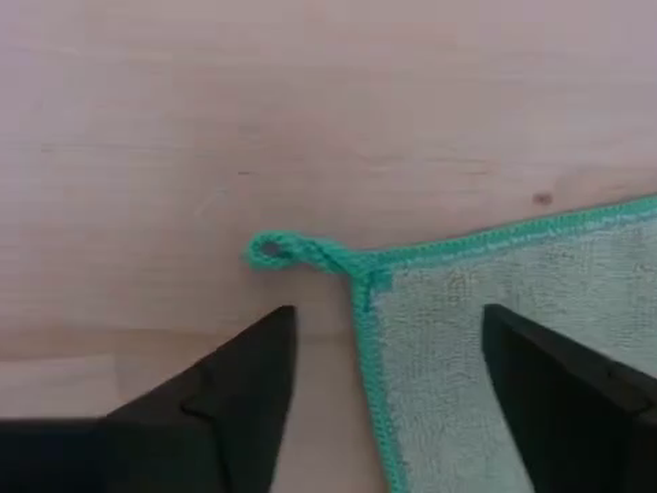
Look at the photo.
**Question:** Judging from the image, how far is the spot at [329, 180] from the spot at [75, 214]?
Options: 5.2 centimetres | 13.8 centimetres | 8.5 centimetres
**Answer:** 5.2 centimetres

**Question:** For this image, determine the depth of the spot at [442, 229].
Options: 2.3 centimetres | 5.0 centimetres | 10.8 centimetres
**Answer:** 10.8 centimetres

**Question:** Find the depth of the spot at [67, 273].
Options: 2.0 centimetres | 9.3 centimetres | 4.3 centimetres | 20.0 centimetres
**Answer:** 9.3 centimetres

